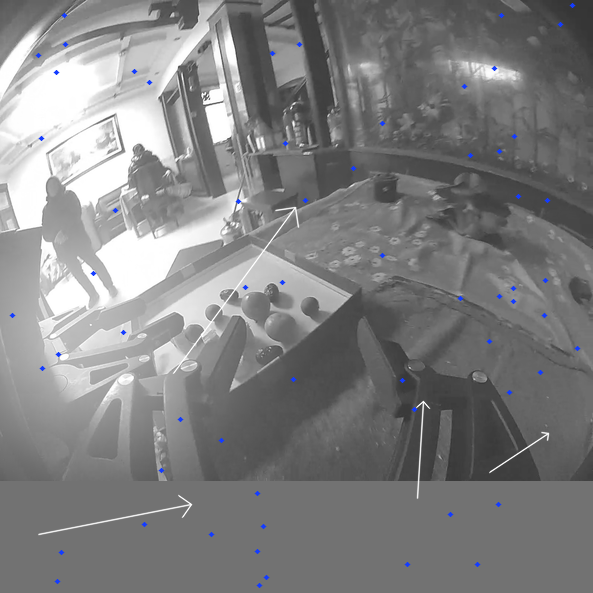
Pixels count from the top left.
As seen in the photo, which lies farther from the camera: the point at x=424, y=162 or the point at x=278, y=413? point at x=424, y=162
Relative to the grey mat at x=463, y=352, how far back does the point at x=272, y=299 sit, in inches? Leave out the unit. 4.2
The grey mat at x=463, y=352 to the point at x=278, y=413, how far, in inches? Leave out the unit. 7.8
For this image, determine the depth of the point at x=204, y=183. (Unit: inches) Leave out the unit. 139.9
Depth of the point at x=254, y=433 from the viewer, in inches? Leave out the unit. 6.2
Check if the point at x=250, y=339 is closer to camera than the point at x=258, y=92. Yes
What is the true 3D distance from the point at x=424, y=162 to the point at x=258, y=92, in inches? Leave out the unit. 65.6
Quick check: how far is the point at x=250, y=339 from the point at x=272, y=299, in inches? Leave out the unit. 2.5
